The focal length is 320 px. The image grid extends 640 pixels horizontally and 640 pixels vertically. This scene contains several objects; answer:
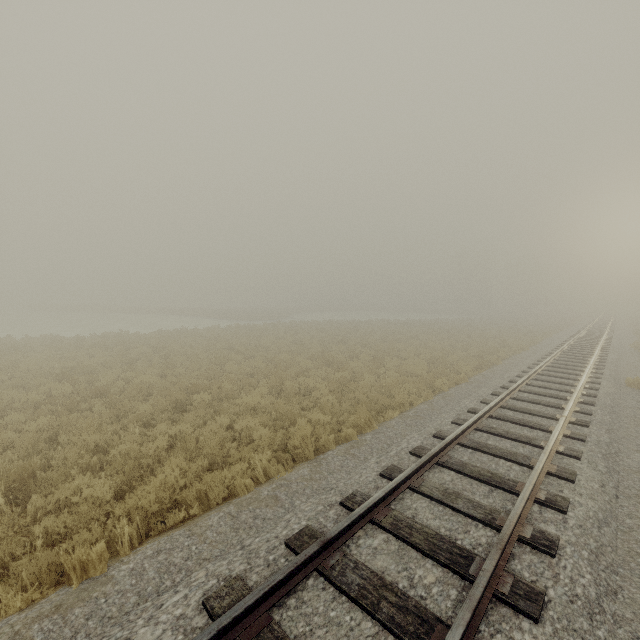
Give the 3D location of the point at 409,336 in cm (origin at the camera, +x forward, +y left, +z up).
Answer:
(2611, -730, -135)

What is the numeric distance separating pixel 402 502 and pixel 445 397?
20.5ft

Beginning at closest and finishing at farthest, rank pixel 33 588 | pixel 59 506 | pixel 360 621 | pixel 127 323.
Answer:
pixel 360 621
pixel 33 588
pixel 59 506
pixel 127 323

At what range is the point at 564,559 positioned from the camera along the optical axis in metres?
3.87

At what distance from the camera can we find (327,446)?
729 centimetres

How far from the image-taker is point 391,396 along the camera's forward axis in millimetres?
11227

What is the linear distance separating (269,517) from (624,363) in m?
20.1

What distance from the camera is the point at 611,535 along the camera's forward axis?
4438 mm

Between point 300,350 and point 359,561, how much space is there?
1587 centimetres

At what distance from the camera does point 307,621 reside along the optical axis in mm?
3090

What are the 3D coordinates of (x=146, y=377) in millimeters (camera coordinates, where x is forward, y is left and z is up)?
(11867, 6434, -2132)

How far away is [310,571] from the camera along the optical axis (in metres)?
3.56

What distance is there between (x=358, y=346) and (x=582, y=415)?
12599 mm

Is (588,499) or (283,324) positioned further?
(283,324)

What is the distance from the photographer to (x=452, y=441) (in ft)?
21.9

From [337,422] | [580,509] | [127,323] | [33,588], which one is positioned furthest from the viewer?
[127,323]

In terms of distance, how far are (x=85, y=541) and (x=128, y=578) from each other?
146 centimetres

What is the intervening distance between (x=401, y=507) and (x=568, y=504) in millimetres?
2531

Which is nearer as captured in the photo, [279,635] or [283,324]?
[279,635]

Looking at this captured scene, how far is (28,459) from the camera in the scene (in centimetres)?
662

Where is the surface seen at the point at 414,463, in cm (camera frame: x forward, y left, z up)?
(557, -165, -250)

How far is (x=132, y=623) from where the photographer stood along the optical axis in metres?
3.09

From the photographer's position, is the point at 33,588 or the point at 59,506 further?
the point at 59,506
